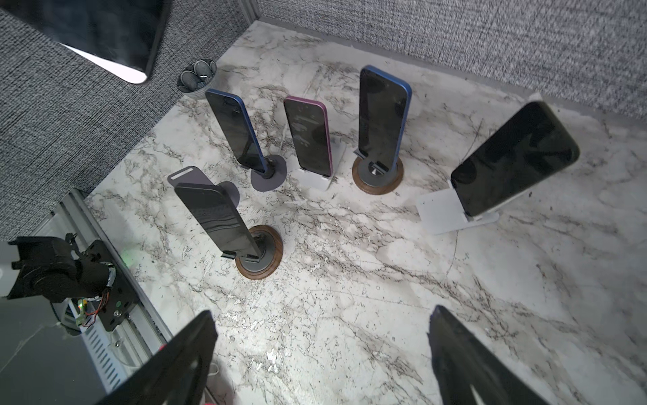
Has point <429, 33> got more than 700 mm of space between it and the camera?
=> no
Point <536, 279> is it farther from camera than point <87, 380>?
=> no
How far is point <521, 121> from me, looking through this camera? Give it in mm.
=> 244
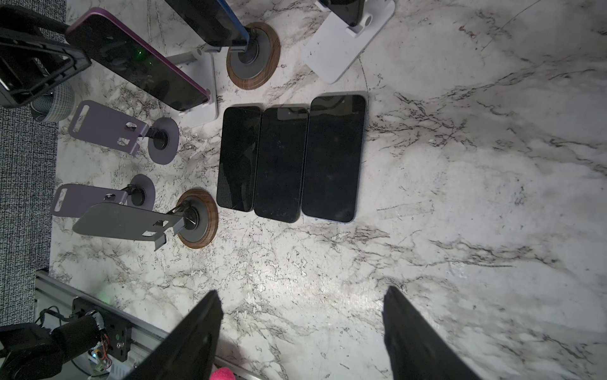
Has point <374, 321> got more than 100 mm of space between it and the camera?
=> yes
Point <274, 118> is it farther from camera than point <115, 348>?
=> no
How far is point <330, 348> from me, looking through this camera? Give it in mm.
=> 268
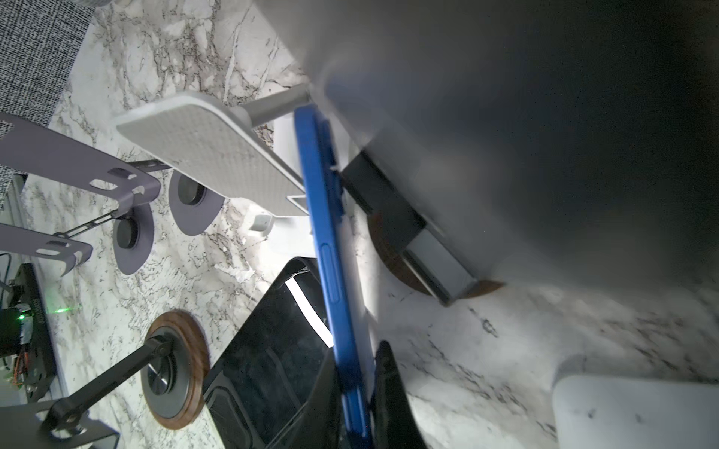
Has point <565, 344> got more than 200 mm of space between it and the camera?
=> no
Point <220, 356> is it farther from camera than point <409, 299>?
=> yes
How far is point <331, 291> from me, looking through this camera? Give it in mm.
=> 81
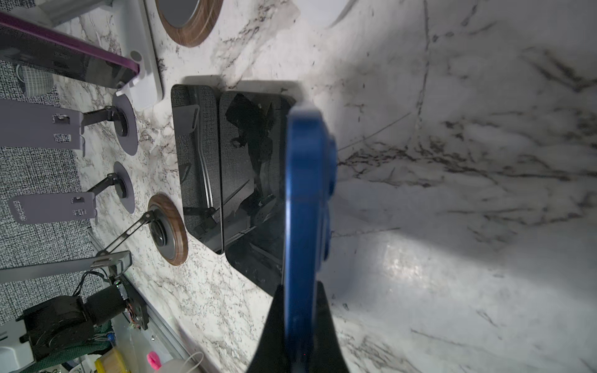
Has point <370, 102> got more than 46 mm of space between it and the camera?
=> yes
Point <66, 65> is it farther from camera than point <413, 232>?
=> yes
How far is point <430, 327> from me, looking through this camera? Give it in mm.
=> 111
